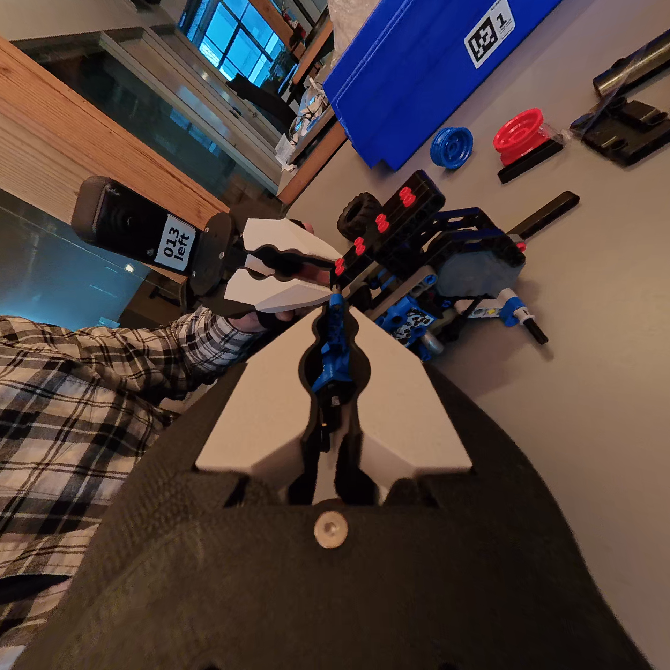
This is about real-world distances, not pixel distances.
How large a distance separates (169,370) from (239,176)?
14.948ft

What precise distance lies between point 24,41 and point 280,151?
3312 mm

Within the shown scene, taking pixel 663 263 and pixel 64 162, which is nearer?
pixel 663 263

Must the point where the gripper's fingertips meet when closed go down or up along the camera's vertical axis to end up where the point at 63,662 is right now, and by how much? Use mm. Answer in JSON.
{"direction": "down", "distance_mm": 58}

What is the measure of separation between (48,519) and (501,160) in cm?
46.4

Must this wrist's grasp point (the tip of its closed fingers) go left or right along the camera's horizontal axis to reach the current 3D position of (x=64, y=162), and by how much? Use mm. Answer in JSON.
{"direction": "left", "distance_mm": 485}

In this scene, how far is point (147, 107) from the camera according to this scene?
3.38 meters

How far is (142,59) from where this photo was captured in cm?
338.7

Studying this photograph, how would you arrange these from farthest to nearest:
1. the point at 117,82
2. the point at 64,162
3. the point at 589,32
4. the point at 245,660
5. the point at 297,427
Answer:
the point at 117,82 → the point at 64,162 → the point at 589,32 → the point at 297,427 → the point at 245,660

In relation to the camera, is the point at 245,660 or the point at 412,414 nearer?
the point at 245,660

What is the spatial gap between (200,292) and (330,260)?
129 mm

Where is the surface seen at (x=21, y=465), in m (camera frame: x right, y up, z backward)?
(-0.261, -0.109, -0.235)

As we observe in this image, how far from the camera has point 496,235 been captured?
0.445 feet

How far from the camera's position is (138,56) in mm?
3357

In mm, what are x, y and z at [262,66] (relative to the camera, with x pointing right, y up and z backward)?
(-1221, 4505, -4716)

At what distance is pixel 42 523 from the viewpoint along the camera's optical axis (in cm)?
22.8

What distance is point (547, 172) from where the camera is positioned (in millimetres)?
189

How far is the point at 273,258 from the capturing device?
0.706 feet

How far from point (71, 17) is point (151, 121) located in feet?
2.92

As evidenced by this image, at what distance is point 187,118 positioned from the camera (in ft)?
12.04

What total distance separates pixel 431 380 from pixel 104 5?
551.5cm

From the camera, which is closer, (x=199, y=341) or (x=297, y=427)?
(x=297, y=427)

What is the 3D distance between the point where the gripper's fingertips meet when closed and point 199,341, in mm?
266

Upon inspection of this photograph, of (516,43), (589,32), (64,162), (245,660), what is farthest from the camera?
(64,162)

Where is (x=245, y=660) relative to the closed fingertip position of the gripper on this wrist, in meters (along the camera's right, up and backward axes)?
(-0.012, -0.057, 0.116)

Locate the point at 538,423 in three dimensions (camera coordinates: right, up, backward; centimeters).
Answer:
(9.5, -4.1, -13.1)

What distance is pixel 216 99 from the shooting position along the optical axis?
419.0 cm
